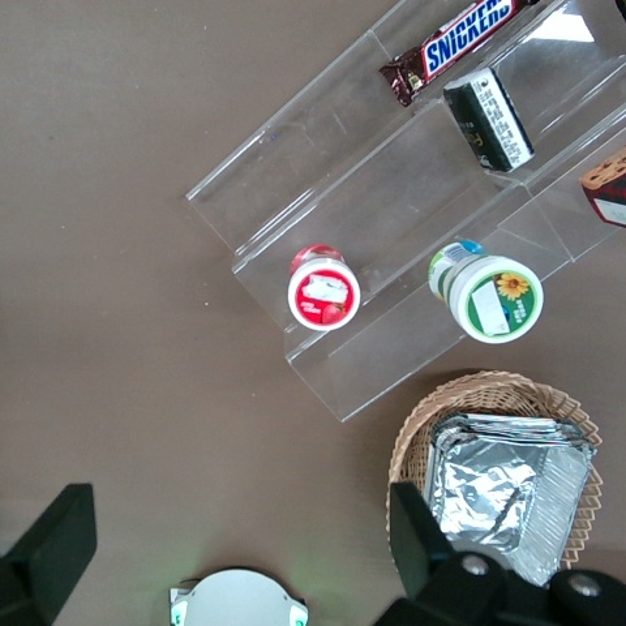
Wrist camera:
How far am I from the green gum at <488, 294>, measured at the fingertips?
Around 22.5 centimeters
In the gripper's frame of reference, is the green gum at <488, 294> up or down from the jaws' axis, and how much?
Up 4.5 centimeters
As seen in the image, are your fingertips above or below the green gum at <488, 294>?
Below
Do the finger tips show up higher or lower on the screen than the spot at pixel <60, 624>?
Higher
